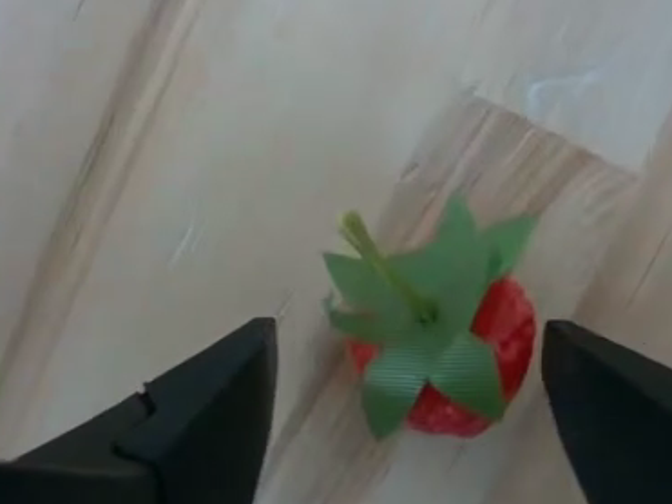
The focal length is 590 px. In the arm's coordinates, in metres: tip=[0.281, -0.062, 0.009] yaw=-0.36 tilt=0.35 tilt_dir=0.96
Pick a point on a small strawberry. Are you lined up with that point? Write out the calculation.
Small strawberry: pixel (439, 319)
Where the gripper would land: (412, 343)
Offset right in the picture ≈ -0.001 m
Offset up in the picture ≈ 0.007 m
Picture right, in the arm's axes = (cos(yaw), sin(yaw)) = (cos(-0.36), sin(-0.36)) = (0.936, -0.352)
Picture up, in the arm's axes = (-sin(yaw), cos(yaw)) = (0.352, 0.936)
Move = offset right * picture right + offset up * picture up = -0.001 * (0.936, -0.352) + 0.007 * (0.352, 0.936) = (0.002, 0.007) m
New position = tip + move = (0.281, -0.062) + (0.002, 0.007) = (0.283, -0.055) m
Distance to move = sqrt(0.002^2 + 0.007^2) = 0.007 m
Lined up (within 0.02 m)? 0.007 < 0.02, so yes
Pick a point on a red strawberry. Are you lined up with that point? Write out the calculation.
Red strawberry: pixel (504, 327)
Where the gripper would land: (412, 343)
Offset right in the picture ≈ 0.010 m
Offset up in the picture ≈ 0.006 m
Picture right, in the arm's axes = (cos(yaw), sin(yaw)) = (cos(-0.36), sin(-0.36)) = (0.936, -0.352)
Picture up, in the arm's axes = (-sin(yaw), cos(yaw)) = (0.352, 0.936)
Move = offset right * picture right + offset up * picture up = 0.010 * (0.936, -0.352) + 0.006 * (0.352, 0.936) = (0.011, 0.002) m
New position = tip + move = (0.281, -0.062) + (0.011, 0.002) = (0.292, -0.060) m
Distance to move = sqrt(0.011^2 + 0.002^2) = 0.011 m
Lined up (within 0.02 m)? 0.011 < 0.02, so yes
